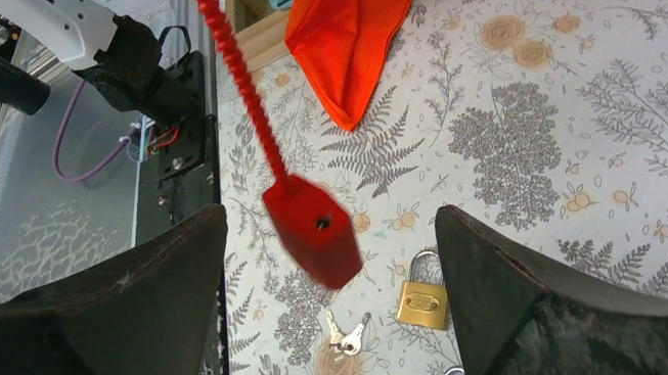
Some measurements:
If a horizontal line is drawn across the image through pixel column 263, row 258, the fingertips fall above it.
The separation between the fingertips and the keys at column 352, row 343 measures 9.5 inches.
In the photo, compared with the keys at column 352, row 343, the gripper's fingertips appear higher.
